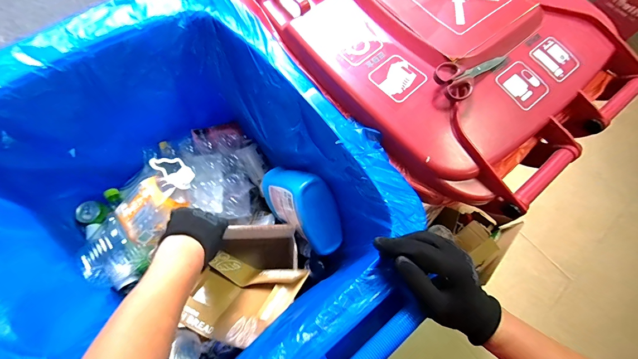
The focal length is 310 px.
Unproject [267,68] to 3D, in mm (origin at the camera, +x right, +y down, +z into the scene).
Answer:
(-89, -193, 546)

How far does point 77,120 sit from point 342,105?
49.9 cm

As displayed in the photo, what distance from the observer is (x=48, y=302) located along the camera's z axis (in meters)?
0.468

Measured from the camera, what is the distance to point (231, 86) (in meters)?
0.676

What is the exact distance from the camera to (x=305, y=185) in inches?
23.82

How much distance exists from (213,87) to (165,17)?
0.194m

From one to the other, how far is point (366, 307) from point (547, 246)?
5.597 ft

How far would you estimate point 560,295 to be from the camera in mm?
1434

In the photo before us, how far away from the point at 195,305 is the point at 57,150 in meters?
0.397

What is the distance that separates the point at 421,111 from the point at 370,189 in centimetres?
14.2

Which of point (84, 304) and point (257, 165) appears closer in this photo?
point (84, 304)

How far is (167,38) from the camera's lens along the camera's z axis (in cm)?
58.6

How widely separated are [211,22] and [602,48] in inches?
29.10

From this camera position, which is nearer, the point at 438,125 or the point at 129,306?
the point at 129,306

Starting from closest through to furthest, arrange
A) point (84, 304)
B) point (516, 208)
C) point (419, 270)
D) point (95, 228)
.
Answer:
point (419, 270) < point (516, 208) < point (84, 304) < point (95, 228)

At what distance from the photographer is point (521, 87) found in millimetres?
517

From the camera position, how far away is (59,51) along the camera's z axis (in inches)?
20.11

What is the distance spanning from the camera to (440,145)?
1.553 ft

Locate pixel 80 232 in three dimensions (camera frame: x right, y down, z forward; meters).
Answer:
(-0.555, 0.124, 0.729)

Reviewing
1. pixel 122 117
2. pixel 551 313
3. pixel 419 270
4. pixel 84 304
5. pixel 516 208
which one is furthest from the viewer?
pixel 551 313

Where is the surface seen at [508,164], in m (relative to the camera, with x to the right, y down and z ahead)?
(0.308, -0.025, 0.510)

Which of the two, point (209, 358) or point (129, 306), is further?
point (209, 358)

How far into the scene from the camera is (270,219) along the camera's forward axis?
32.62 inches
